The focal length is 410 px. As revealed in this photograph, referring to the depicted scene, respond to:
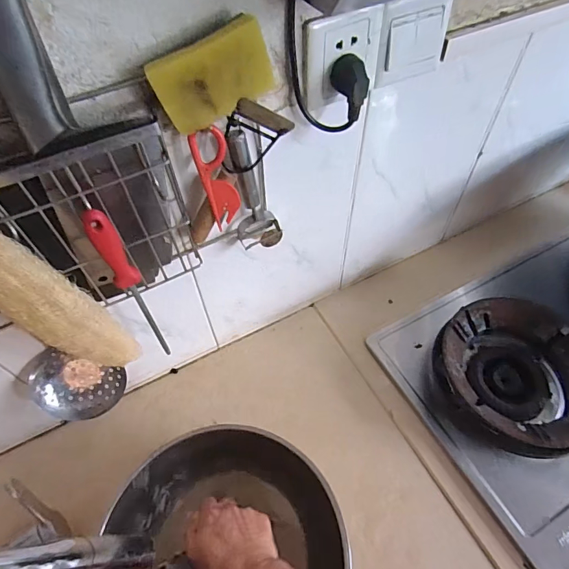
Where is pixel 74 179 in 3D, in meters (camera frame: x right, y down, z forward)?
(-0.168, -0.083, 0.324)

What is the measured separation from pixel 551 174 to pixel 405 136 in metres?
0.497

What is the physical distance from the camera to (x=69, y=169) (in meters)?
0.315

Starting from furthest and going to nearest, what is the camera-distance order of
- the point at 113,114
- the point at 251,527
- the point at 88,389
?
the point at 88,389 → the point at 251,527 → the point at 113,114

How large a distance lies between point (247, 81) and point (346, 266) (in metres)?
0.422

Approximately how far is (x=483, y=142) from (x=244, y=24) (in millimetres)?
481

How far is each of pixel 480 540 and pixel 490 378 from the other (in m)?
0.231

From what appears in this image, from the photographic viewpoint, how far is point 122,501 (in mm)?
491

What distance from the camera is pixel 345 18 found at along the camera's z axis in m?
0.372

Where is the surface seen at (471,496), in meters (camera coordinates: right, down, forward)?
(0.261, 0.295, 0.566)

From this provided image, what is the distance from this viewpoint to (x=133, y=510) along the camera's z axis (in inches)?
19.40

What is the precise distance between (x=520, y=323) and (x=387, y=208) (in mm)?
291

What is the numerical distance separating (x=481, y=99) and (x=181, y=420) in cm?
65.1

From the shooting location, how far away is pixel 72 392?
1.771 ft

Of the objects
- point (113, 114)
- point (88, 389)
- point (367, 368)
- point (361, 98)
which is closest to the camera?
point (113, 114)

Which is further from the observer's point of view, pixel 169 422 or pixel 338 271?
pixel 338 271

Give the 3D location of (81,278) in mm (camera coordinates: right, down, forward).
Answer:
(-203, -6, 408)

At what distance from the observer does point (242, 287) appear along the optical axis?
2.020 feet

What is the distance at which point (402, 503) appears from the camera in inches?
22.23

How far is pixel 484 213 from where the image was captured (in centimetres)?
82.7

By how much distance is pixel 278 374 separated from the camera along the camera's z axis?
68.3 cm

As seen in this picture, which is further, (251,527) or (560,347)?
(560,347)

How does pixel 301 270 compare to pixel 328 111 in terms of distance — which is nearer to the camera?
pixel 328 111
